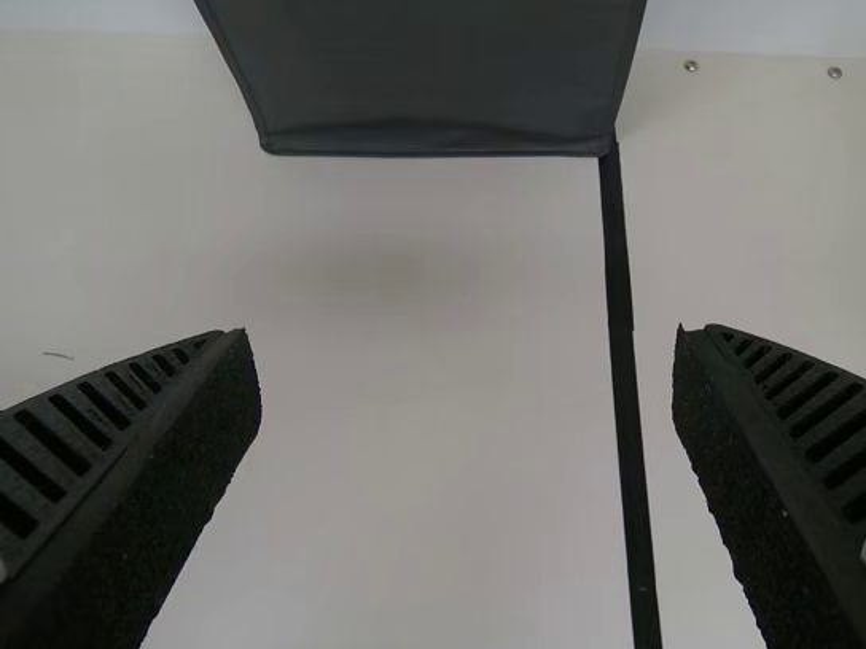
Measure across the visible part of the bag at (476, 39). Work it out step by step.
True size ≈ 29.0 cm
Endpoints: (215, 39), (635, 39)
Apparent size = 635 − 215 = 420 px
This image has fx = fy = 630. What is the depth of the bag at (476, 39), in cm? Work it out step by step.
Depth = focal length × true size / apparent size = 630 × 29.0 / 420 = 43.5 cm
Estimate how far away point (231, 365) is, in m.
0.106
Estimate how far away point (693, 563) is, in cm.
40.6
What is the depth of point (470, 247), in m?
0.497
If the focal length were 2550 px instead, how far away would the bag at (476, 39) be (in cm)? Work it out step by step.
Depth = focal length × true size / apparent size = 2550 × 29.0 / 420 = 176.1 cm
